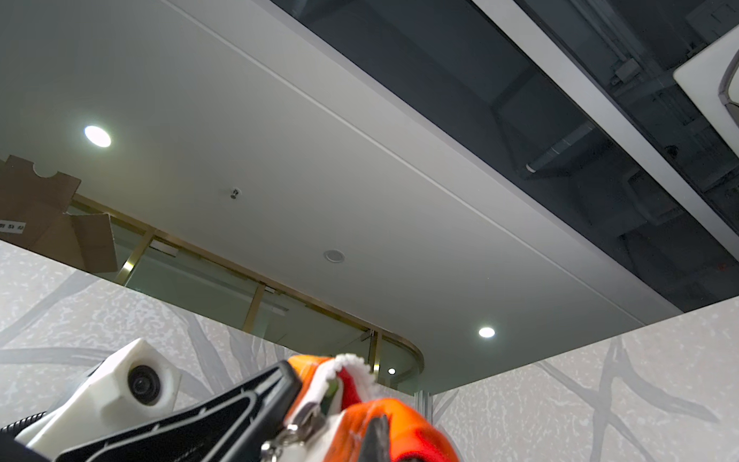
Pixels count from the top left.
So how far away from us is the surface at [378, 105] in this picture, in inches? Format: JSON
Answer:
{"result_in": 62.4}
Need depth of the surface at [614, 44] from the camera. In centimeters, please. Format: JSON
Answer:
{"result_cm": 163.6}
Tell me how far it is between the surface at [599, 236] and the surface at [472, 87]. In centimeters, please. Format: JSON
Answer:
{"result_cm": 122.5}
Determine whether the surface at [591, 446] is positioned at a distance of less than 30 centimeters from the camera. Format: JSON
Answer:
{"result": false}
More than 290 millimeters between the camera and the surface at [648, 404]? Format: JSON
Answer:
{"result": true}
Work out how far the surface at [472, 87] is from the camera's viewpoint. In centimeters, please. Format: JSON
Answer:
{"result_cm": 237.0}
